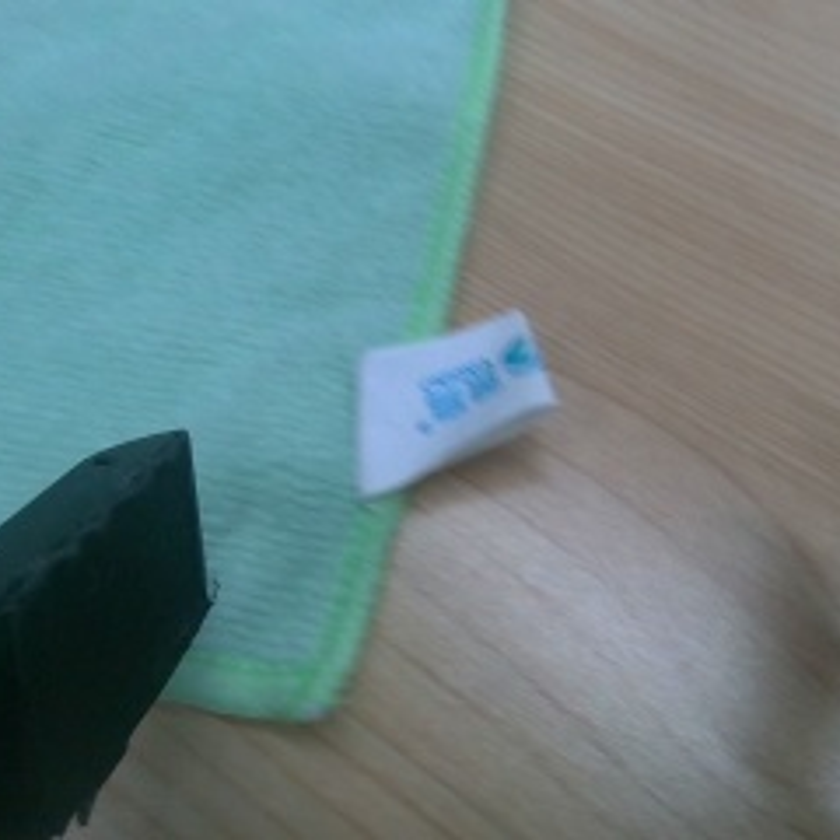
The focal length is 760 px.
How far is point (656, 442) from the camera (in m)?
0.12
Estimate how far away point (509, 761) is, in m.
0.10
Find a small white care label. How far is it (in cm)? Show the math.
Pixel: (456, 390)
Edge pixels: (357, 429), (540, 368)
Size in pixels = √((540 − 357)² + (429 − 368)²) = 193 px
Physical size ≈ 3.0 cm
Distance = focal length × physical size / size in pixels = 760 × 3.0 / 193 = 11.8 cm
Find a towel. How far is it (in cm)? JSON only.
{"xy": [99, 208], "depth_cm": 14.3}
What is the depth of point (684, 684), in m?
0.10
